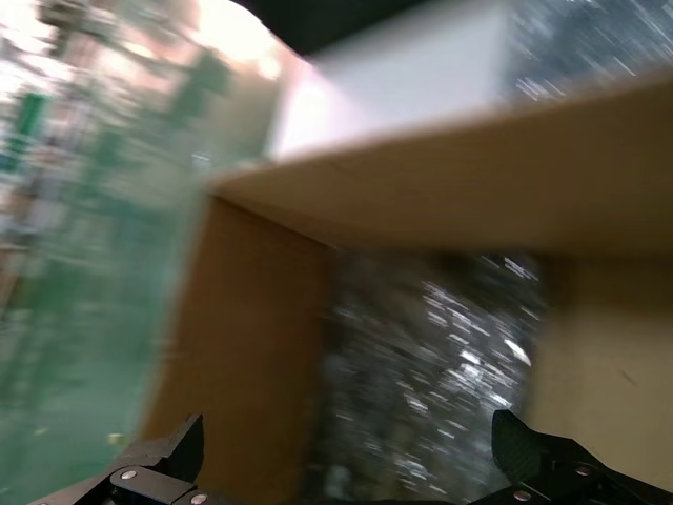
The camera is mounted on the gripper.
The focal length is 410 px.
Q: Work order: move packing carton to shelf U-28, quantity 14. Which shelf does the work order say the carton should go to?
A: Shelf U-28
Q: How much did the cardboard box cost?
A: I can't tell the box's price from the photo.
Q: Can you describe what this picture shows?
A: A blurry view from above a two-fingered black gripper shows an open brown cardboard box with shiny, crinkled clear plastic inside, next to a glossy green surface.
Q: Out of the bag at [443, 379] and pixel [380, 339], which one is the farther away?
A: Pixel [380, 339]
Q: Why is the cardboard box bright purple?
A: It isn't purple; it's brown.
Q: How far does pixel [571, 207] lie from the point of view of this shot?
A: Around 18.9 centimetres
